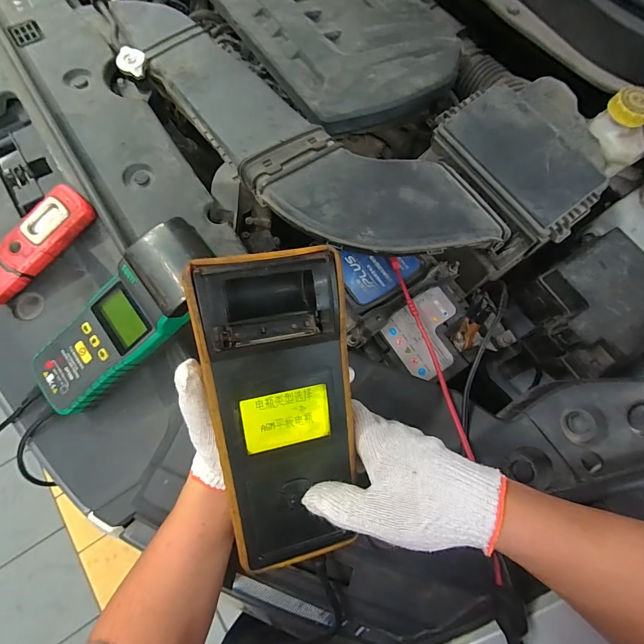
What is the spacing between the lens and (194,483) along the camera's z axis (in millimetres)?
303

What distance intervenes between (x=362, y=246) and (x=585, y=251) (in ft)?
1.082

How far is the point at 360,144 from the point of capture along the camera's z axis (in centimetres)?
65.3

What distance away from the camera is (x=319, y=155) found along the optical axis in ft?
1.526

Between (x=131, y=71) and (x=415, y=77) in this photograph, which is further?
(x=415, y=77)

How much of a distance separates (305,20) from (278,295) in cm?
61.4

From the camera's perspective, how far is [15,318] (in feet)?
1.410

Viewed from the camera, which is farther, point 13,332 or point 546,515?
point 13,332

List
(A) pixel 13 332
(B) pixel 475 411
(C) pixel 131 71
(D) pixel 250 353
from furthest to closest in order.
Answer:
(C) pixel 131 71
(A) pixel 13 332
(B) pixel 475 411
(D) pixel 250 353

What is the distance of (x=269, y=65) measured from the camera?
2.022ft

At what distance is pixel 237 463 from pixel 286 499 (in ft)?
0.171

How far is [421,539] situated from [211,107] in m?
0.611

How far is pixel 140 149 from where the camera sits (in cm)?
49.2

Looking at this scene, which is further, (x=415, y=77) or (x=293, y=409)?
(x=415, y=77)

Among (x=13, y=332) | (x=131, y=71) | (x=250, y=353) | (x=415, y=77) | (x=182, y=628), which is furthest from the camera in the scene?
(x=415, y=77)

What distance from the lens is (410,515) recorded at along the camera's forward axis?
0.764 feet

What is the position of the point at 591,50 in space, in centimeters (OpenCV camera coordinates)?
(41.3, -41.6, 53.7)

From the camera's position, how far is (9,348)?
42.8 centimetres

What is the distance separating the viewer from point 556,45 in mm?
552

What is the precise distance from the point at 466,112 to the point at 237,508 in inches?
22.17

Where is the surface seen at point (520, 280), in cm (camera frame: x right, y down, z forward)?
(41.7, -8.7, 73.6)

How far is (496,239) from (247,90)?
1.436 ft

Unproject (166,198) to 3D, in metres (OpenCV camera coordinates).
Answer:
(-0.210, -0.166, 0.472)
